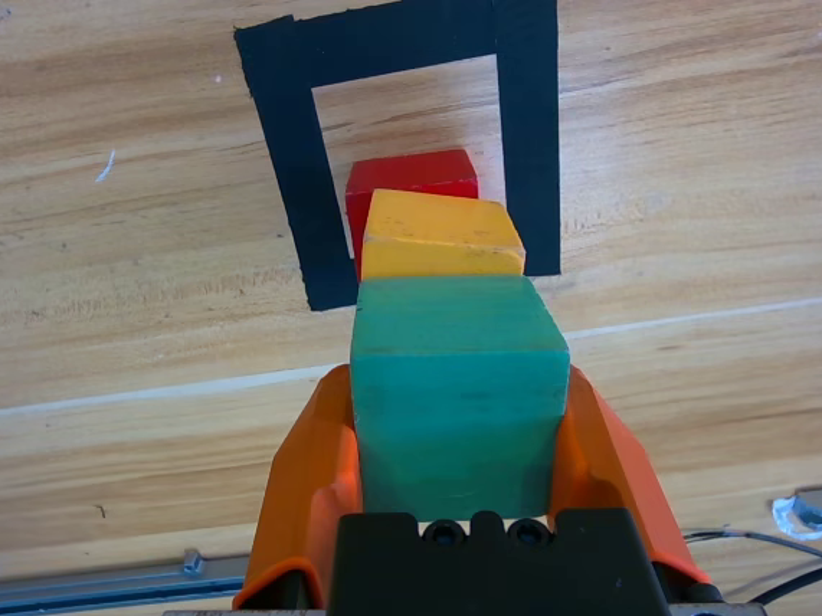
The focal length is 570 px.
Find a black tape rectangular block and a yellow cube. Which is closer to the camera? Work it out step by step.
Black tape rectangular block: at (530, 130), depth ≈ 19.7 cm
Yellow cube: at (442, 238), depth ≈ 13.5 cm
Compare the depths: 13.5 < 19.7
Closer to the camera: yellow cube
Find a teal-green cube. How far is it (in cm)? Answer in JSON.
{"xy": [458, 405], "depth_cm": 11.1}
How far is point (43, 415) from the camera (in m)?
0.260
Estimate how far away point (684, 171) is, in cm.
20.5
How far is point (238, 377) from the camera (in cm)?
25.0
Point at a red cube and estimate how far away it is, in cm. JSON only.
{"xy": [412, 173], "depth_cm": 18.1}
